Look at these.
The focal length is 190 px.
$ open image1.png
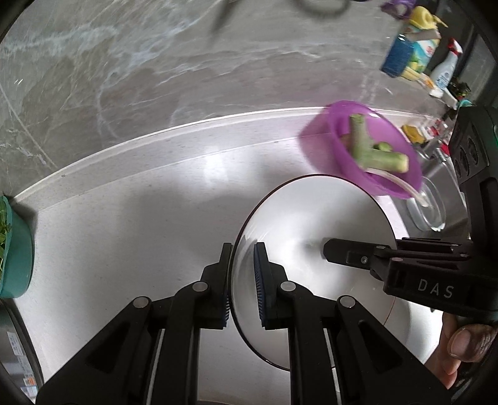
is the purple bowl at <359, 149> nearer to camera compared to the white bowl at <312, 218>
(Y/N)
N

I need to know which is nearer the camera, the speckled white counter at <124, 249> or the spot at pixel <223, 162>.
the speckled white counter at <124, 249>

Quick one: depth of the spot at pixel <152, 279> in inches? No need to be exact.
8 inches

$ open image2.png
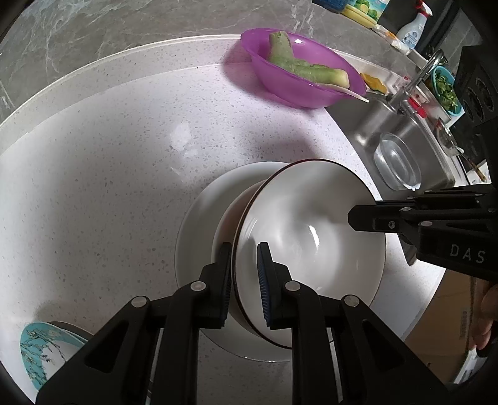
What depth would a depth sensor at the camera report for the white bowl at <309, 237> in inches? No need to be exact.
6 inches

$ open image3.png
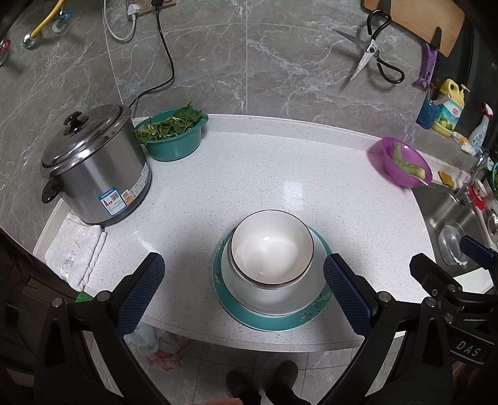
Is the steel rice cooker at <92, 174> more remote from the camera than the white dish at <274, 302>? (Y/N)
Y

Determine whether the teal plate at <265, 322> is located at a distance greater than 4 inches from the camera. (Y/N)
Y

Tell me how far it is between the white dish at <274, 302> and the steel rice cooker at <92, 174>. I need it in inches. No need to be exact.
14 inches

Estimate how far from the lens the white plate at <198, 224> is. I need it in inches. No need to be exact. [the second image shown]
5 inches

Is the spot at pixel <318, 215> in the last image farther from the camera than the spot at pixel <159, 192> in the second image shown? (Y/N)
Y

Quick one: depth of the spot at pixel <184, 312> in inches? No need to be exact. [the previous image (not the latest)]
2 inches

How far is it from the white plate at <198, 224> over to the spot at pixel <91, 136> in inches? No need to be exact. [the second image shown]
8 inches

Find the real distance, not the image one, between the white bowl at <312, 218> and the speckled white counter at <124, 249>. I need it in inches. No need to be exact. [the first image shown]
9 inches

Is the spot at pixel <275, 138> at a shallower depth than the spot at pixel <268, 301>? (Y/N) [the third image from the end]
N

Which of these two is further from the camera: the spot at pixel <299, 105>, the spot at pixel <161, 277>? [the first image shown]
the spot at pixel <299, 105>

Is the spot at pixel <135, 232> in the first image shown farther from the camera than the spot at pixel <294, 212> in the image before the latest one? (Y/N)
Y

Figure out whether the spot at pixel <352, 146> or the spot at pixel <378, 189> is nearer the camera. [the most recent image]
the spot at pixel <378, 189>

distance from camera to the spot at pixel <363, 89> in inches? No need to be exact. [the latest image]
16 inches

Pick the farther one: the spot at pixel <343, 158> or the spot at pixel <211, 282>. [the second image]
the spot at pixel <343, 158>

